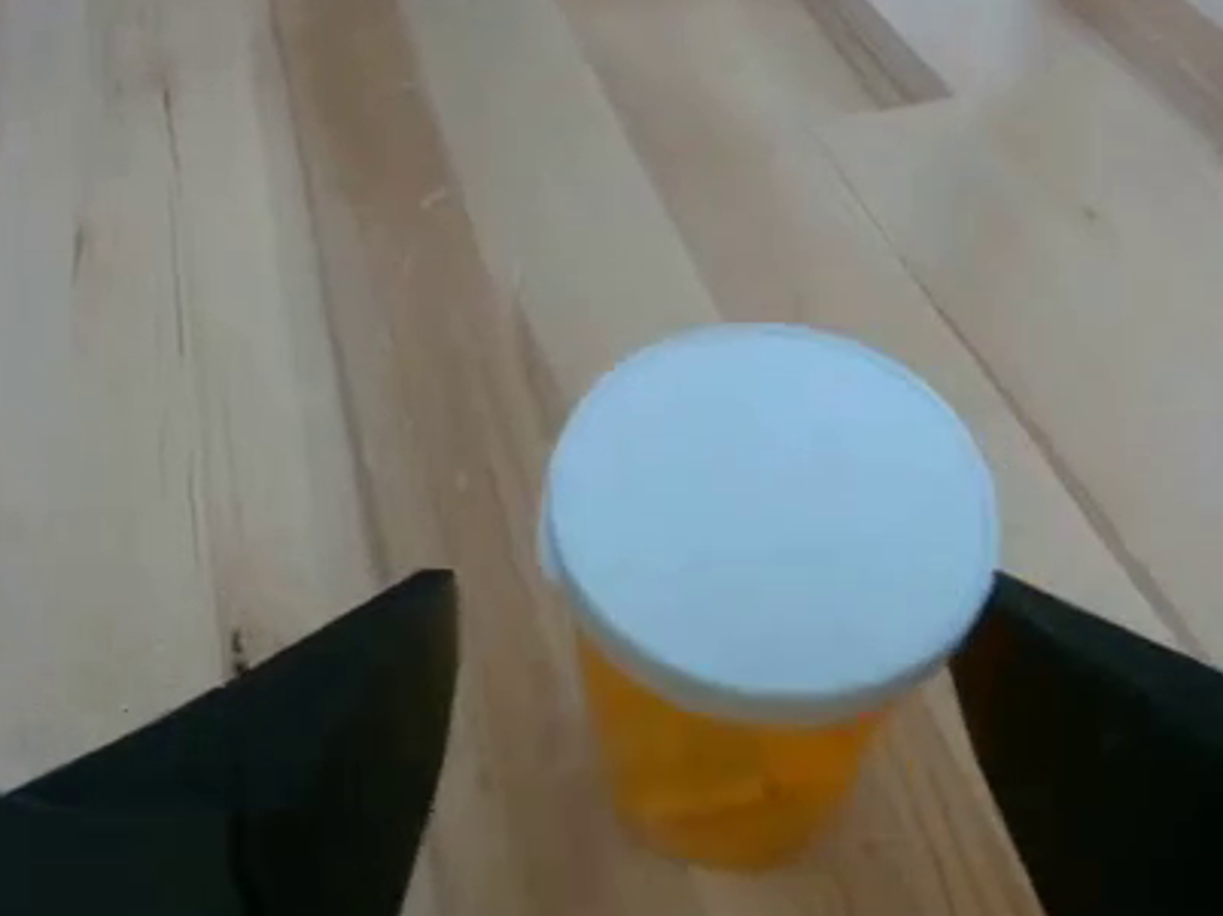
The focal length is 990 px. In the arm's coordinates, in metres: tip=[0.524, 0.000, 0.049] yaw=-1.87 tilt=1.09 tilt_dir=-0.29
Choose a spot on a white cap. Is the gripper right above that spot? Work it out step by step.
White cap: at (768, 518)
Spot straight below the gripper: (712, 614)
Error right in the image ≈ 0.005 m
Error up in the image ≈ -0.002 m
Image right, in the arm's axes = (cos(yaw), sin(yaw)) = (cos(-1.87), sin(-1.87)) = (-0.295, -0.956)
Image up, in the arm's axes = (-sin(yaw), cos(yaw)) = (0.956, -0.295)
Move = error right * image right + error up * image up = 0.005 * (-0.295, -0.956) + (-0.002) * (0.956, -0.295) = (-0.003, -0.004) m
Goal = tip + move = (0.524, 0.000) + (-0.003, -0.004) = (0.521, -0.004) m
Distance to move = sqrt((-0.003)^2 + (-0.004)^2) = 0.005 m
Lined up (within 0.02 m)? 0.005 < 0.02, so yes
